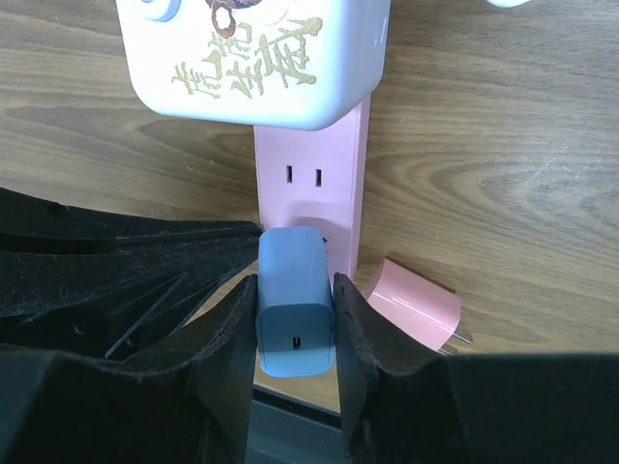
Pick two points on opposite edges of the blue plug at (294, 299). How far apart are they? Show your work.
Real span ≈ 5.6 cm
Endpoints: (294, 227), (294, 376)
Span in pixels = 376 − 227 = 149 px
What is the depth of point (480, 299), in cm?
19.2
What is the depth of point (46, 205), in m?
0.133
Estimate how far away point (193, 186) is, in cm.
21.4
